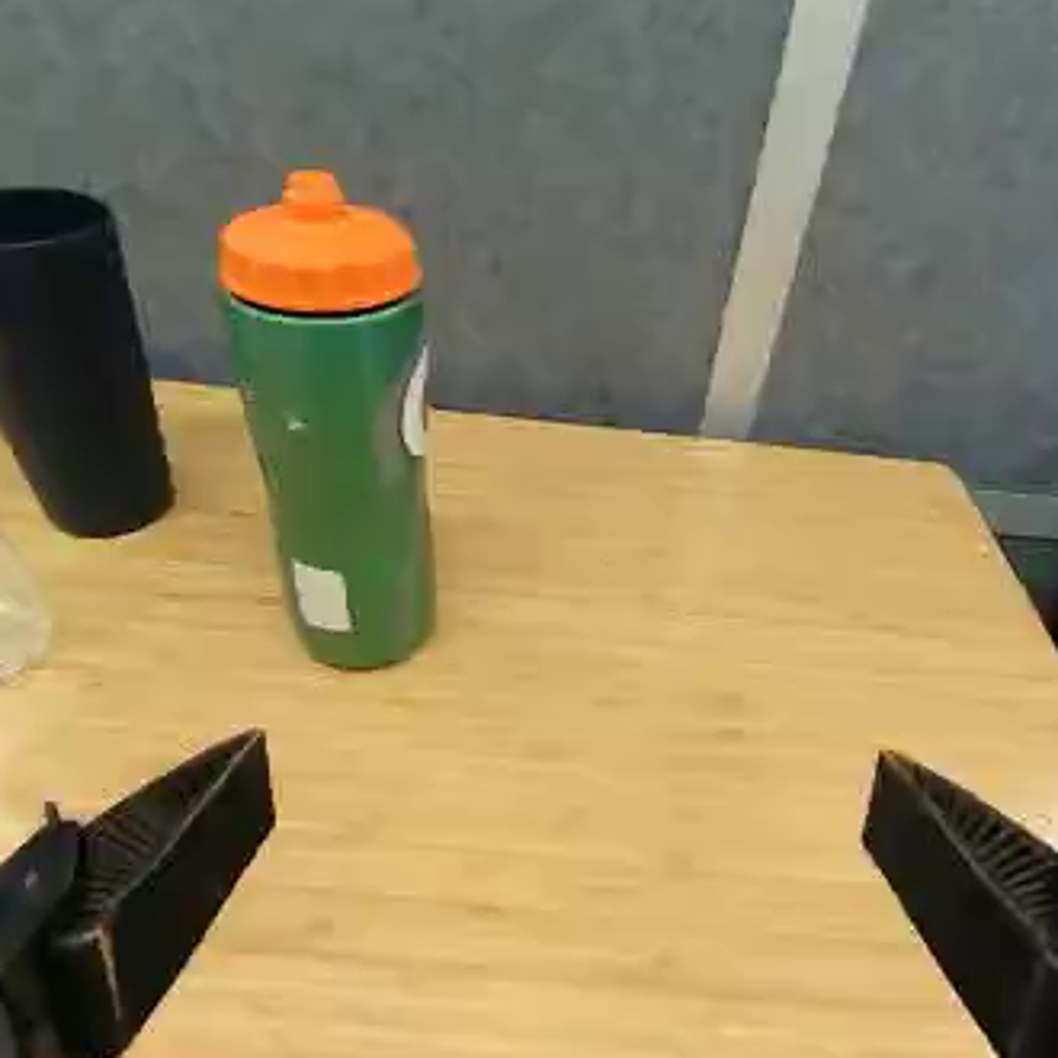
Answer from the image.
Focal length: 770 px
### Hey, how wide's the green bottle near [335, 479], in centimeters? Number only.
6.9

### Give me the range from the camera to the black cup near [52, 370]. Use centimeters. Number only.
36.9

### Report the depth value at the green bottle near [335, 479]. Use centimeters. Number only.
30.7

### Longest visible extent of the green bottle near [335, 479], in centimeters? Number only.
21.5

